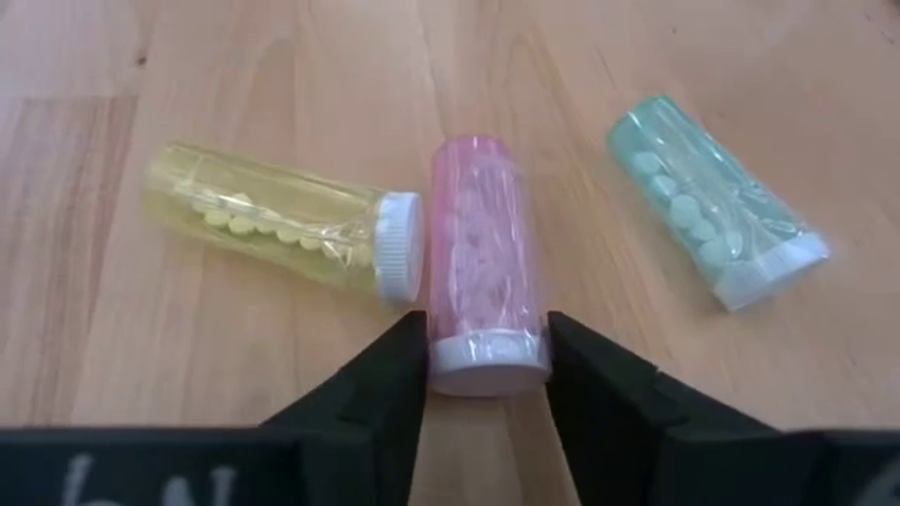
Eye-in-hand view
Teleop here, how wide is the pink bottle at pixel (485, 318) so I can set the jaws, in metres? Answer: 0.023 metres.
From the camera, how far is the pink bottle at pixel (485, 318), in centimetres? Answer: 9.3 centimetres.
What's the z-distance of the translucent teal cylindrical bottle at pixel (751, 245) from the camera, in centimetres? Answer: 11.3 centimetres.
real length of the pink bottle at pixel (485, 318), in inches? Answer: 2.5 inches.
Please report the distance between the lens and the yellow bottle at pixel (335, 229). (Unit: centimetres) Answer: 10.7 centimetres.
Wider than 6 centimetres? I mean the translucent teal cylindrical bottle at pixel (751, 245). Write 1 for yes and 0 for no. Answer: 0
